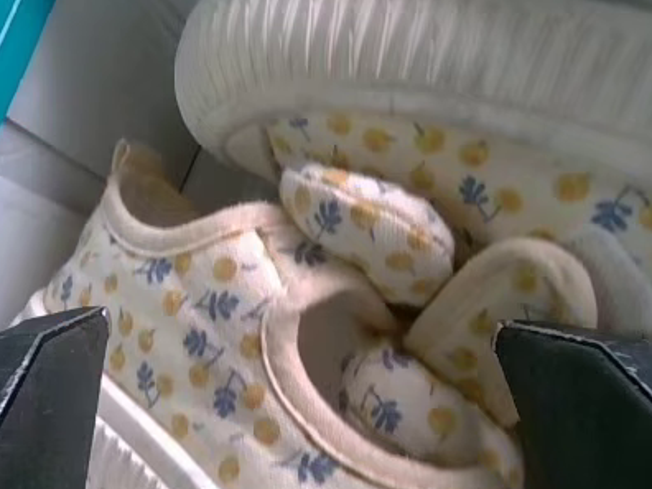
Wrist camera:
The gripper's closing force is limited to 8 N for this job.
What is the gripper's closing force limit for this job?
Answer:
The closing force limit is 8 N.
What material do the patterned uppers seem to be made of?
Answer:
Fabric, like canvas
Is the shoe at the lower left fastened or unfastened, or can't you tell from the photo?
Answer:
Can't tell
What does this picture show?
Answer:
A close-up of cream shoes with a yellow and blue plant print and white ridged soles, seen between two dark gripper fingers.
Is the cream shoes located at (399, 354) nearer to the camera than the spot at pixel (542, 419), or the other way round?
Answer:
spot at pixel (542, 419)
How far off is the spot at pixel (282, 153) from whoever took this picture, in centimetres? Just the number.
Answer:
12.7
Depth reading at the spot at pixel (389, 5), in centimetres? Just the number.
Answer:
10.3
